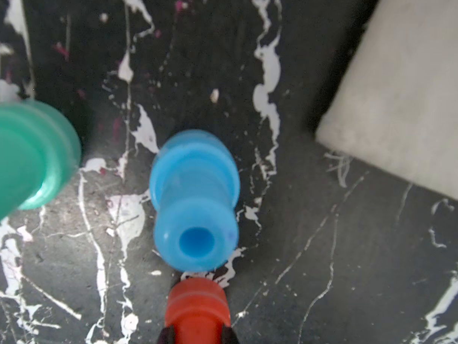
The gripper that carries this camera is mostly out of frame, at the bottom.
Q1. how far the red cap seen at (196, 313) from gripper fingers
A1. ~1.4 centimetres

